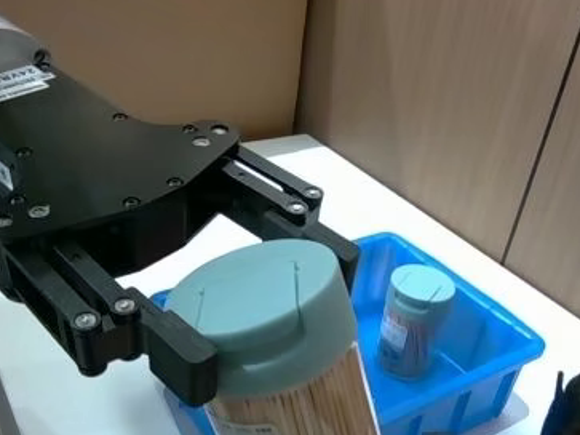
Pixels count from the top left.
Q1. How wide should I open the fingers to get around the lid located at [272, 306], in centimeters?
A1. roughly 4 centimeters

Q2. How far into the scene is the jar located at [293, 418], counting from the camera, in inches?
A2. 6 inches from the camera.

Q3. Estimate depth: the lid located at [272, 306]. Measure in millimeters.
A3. Roughly 155 millimeters from the viewpoint.

